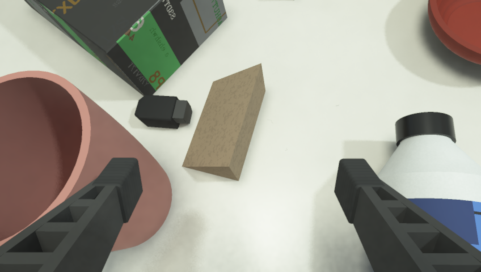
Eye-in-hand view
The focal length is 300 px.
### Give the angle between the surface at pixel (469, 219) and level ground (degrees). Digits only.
4

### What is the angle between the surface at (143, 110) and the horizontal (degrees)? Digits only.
1

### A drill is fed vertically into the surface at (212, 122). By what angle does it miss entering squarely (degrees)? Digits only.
40

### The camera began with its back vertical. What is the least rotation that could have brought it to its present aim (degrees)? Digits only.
66

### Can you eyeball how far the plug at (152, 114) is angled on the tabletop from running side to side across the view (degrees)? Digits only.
8

